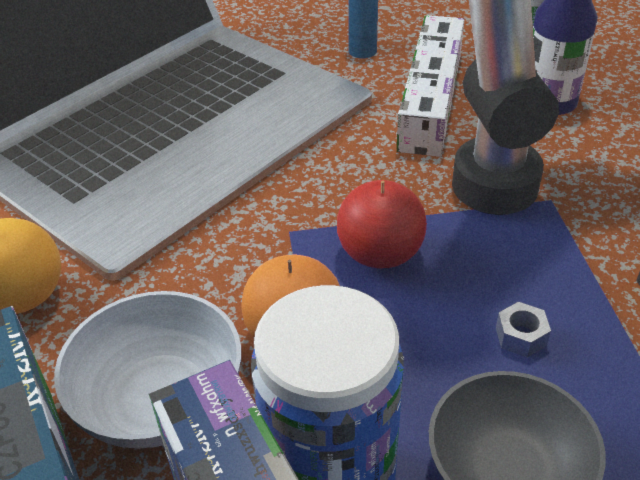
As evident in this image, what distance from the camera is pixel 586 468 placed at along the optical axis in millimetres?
459

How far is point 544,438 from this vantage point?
19.26 inches

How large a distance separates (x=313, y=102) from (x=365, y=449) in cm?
44.1

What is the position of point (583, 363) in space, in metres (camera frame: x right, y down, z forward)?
(0.181, 0.085, 0.538)

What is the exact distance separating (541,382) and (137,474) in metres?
0.258

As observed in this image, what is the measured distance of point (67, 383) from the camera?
0.504 m

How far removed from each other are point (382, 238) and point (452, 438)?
15.3 cm

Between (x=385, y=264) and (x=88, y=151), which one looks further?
(x=88, y=151)

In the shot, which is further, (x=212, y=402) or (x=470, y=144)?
(x=470, y=144)

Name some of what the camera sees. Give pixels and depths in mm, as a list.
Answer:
- jar (330, 383): 364 mm
- bowl (138, 361): 547 mm

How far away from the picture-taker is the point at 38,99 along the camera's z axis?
74.9 cm

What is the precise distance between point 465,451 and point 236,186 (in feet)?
0.998

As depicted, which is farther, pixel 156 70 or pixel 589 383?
pixel 156 70

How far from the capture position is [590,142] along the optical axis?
72.4 centimetres

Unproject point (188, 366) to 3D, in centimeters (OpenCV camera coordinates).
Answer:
(-9.1, 8.7, 54.3)

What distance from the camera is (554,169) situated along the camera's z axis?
2.286ft

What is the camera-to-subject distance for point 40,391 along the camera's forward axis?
0.433 m

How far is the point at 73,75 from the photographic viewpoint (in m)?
0.770
